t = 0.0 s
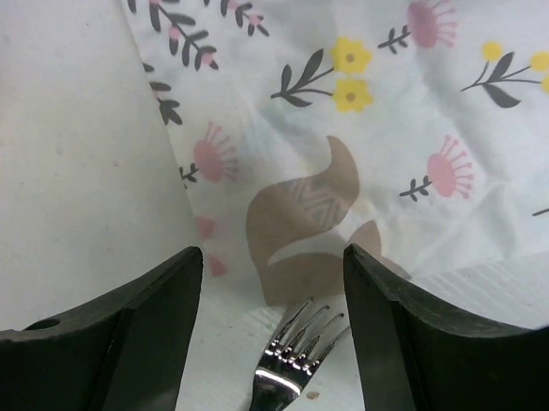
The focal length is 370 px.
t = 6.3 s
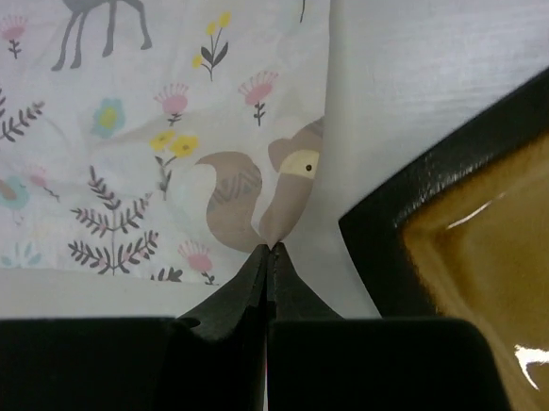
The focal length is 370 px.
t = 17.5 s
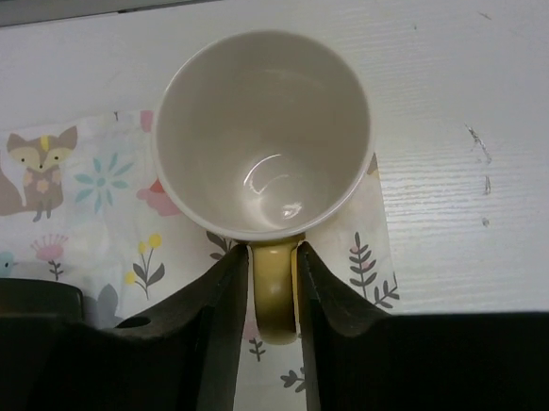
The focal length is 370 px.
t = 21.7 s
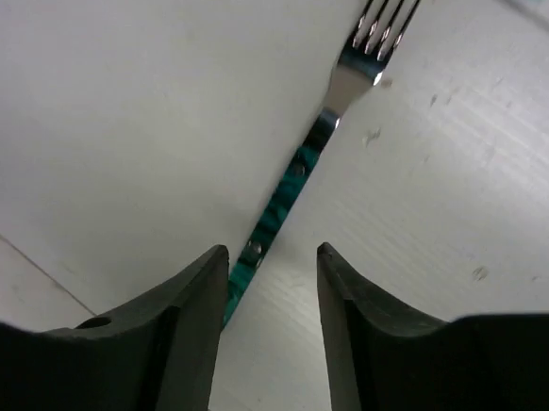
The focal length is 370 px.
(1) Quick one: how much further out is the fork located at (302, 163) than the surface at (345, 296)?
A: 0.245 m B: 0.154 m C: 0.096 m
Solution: C
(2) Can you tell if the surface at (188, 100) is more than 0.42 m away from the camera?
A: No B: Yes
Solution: A
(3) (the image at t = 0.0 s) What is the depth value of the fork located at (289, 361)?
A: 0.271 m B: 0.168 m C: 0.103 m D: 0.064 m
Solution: B
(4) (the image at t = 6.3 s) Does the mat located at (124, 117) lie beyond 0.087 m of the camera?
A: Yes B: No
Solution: A
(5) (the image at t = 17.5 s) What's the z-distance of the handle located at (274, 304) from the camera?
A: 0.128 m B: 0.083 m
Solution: A
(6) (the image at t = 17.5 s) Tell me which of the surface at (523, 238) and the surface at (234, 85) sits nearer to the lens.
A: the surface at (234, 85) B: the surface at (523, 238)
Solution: A
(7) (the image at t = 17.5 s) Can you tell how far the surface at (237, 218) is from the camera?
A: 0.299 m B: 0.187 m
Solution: B
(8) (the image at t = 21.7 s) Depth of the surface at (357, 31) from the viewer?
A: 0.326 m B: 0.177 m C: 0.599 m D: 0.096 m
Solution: B
